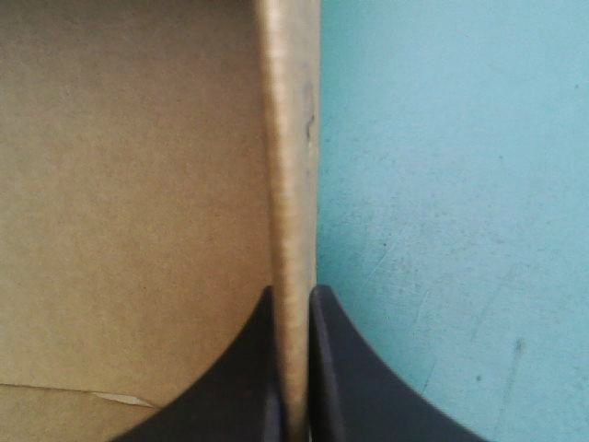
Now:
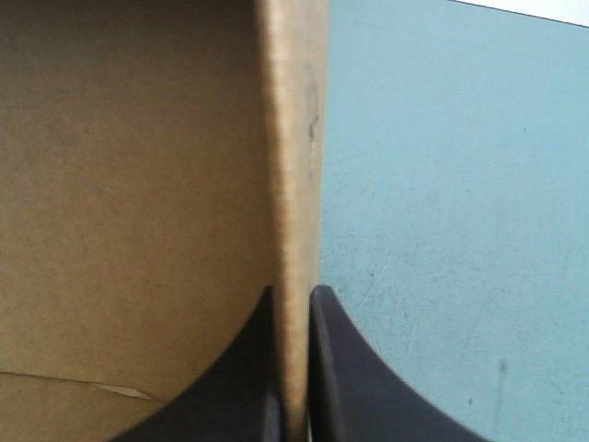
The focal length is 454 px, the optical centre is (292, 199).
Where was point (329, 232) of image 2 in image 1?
[344, 200]
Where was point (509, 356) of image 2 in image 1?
[527, 335]
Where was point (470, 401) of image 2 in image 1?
[478, 378]
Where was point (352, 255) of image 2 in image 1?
[366, 223]
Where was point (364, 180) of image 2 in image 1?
[385, 145]
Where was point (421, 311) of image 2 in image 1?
[434, 283]
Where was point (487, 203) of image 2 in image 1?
[521, 170]
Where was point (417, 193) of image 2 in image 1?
[441, 160]
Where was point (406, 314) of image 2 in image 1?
[417, 285]
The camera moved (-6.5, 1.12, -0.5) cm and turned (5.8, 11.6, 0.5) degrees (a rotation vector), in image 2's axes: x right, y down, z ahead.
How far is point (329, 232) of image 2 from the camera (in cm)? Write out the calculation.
Same point in image 1: (344, 200)
Lens distortion: small
With the camera's turn undone = (344, 200) rotated by (-5.8, -11.6, -0.5) degrees = (252, 246)
Parallax in x = 252 - 329 = -77 px
Pixels from centre = 252 - 292 = -40 px
Depth = (focal length · move right - pixels from centre · move ahead) / parallax = (454 · (-6.5) - (-40) · (-0.5)) / (-77) = (-2951 - 20) / (-77) = -2971 / (-77) = 38.6 cm
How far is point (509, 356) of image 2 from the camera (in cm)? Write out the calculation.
Same point in image 1: (527, 335)
Lens distortion: small
With the camera's turn undone = (527, 335) rotated by (-5.8, -11.6, -0.5) degrees = (427, 372)
Parallax in x = 427 - 509 = -82 px
Pixels from centre = 427 - 292 = 135 px
Depth = (focal length · move right - pixels from centre · move ahead) / parallax = (454 · (-6.5) - 135 · (-0.5)) / (-82) = (-2951 - (-67.5)) / (-82) = -2883.5 / (-82) = 35.2 cm
